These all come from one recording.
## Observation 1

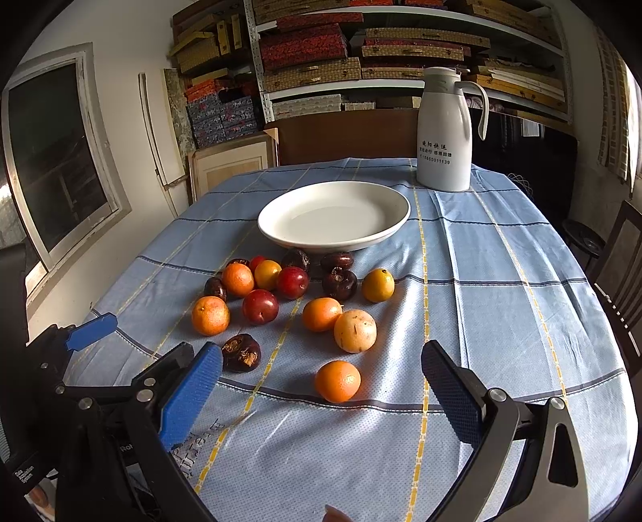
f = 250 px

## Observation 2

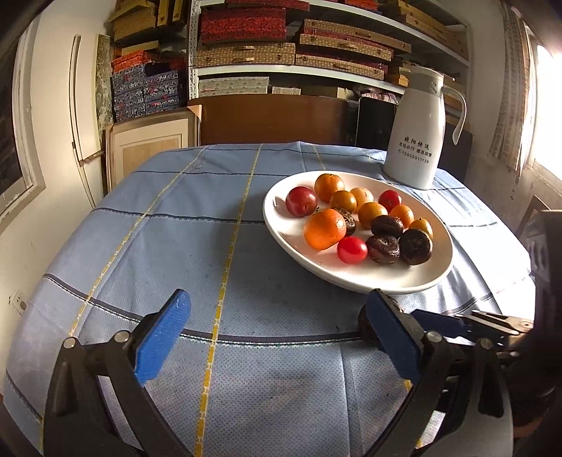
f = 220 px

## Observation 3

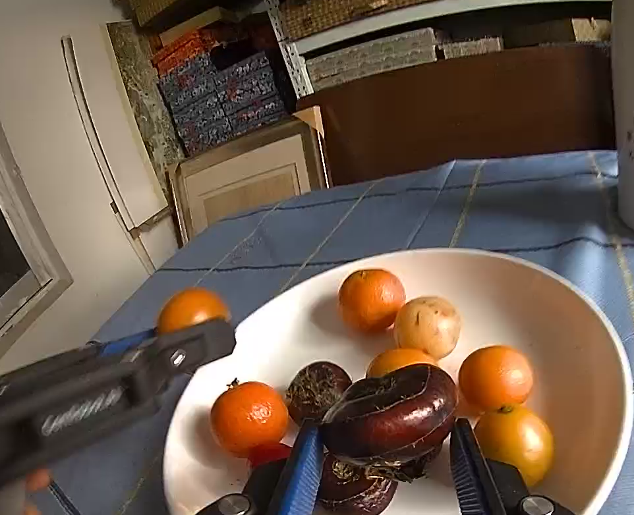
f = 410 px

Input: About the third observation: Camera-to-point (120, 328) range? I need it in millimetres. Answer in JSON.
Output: {"answer_mm": 485}
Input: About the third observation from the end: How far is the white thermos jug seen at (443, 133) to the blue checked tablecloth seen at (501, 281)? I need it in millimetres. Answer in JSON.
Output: {"answer_mm": 353}
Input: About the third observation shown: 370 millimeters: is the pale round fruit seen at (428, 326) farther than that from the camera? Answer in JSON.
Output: {"answer": false}
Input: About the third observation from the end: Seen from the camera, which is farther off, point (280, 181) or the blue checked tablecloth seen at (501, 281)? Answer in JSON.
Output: {"answer": "point (280, 181)"}
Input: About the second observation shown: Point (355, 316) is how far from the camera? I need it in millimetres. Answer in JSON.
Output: {"answer_mm": 178}
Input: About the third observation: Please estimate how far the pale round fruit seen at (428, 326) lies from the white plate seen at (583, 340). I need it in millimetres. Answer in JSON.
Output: {"answer_mm": 88}
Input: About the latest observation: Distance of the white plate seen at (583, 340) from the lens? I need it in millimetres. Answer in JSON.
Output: {"answer_mm": 178}
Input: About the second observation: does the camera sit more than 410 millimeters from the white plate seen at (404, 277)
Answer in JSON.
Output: {"answer": false}
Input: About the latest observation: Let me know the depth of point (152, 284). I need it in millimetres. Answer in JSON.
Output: {"answer_mm": 573}
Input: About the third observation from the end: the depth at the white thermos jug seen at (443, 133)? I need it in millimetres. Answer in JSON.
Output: {"answer_mm": 427}
